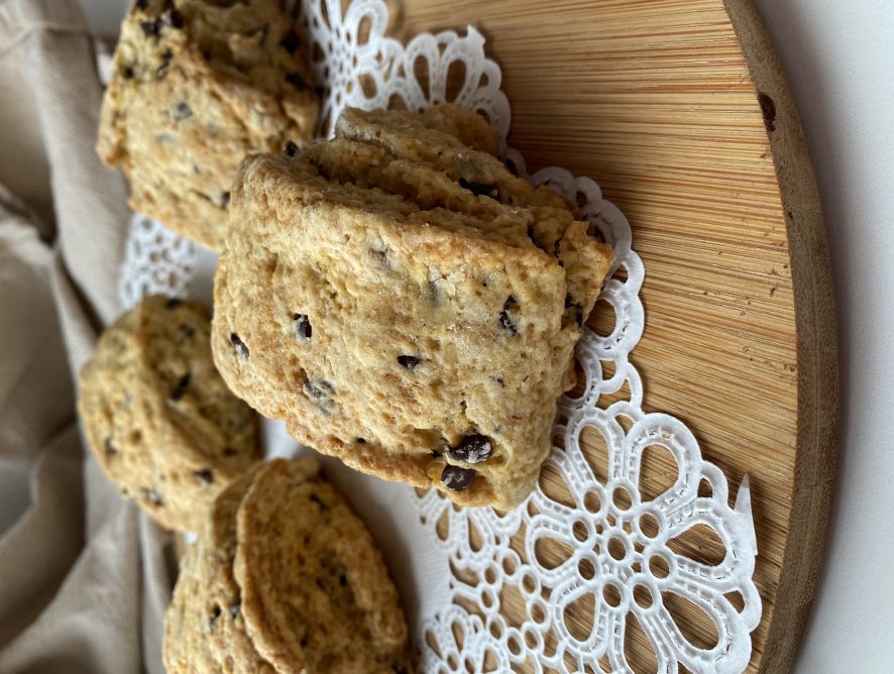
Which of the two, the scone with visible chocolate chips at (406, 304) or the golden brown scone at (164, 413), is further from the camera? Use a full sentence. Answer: Out of the scone with visible chocolate chips at (406, 304) and the golden brown scone at (164, 413), the one further from the camera is the golden brown scone.
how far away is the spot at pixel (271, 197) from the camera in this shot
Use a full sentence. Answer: The picture puts the spot at pixel (271, 197) at a depth of 16.1 cm.
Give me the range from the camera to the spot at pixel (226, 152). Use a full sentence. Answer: The distance between the lens and the spot at pixel (226, 152) is 20.6 cm.
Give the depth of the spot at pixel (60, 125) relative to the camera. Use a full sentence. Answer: The range from the camera to the spot at pixel (60, 125) is 26.9 cm.
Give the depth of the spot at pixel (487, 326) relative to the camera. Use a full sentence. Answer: Seen from the camera, the spot at pixel (487, 326) lies at a depth of 15.5 cm.
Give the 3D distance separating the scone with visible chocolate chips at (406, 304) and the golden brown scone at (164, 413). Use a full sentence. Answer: Measured in 3D, the distance from the scone with visible chocolate chips at (406, 304) to the golden brown scone at (164, 413) is 9.8 cm.
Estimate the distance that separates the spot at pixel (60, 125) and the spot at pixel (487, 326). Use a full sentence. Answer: As the crow flies, the spot at pixel (60, 125) to the spot at pixel (487, 326) is 17.2 cm.
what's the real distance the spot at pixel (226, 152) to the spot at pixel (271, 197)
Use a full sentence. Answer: From the spot at pixel (226, 152) to the spot at pixel (271, 197) it is 5.0 cm.
